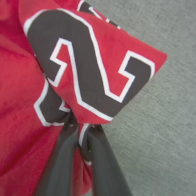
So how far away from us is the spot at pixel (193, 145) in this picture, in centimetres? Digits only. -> 11.3
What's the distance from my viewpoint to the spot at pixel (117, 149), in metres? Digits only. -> 0.109
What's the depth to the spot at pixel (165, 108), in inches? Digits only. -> 4.3
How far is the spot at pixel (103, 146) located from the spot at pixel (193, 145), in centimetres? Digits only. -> 8.3
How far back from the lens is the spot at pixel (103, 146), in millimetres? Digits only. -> 71
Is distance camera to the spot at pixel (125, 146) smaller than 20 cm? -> yep
